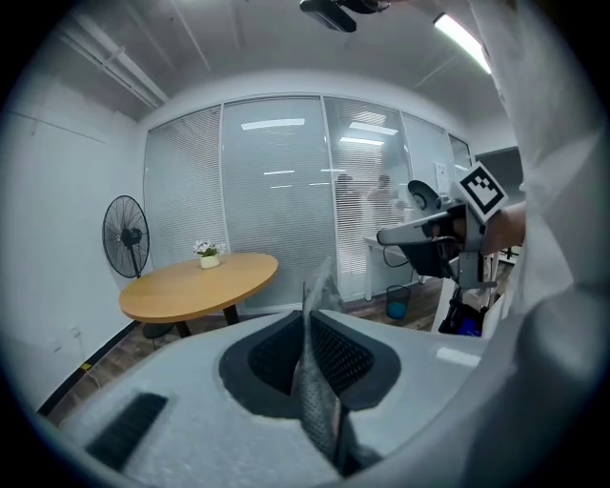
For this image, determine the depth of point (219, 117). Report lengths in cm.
112.4

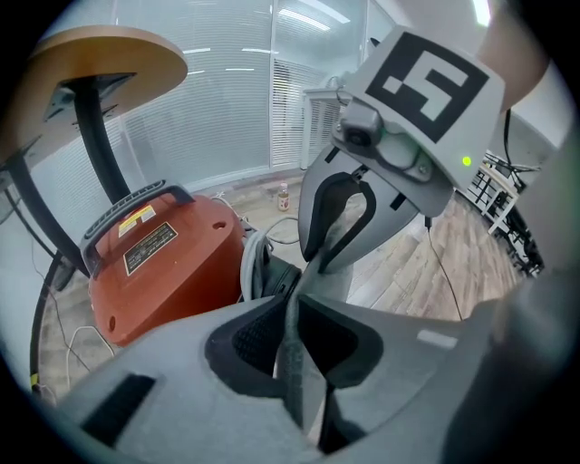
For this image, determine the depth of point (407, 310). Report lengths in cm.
43.7

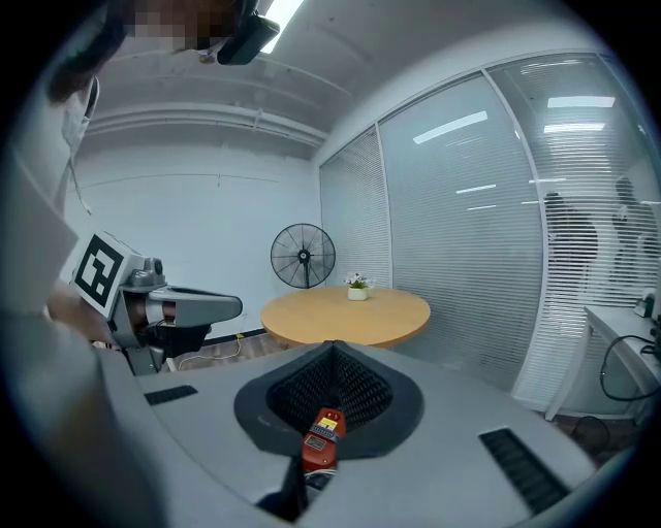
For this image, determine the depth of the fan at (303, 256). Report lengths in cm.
187.0

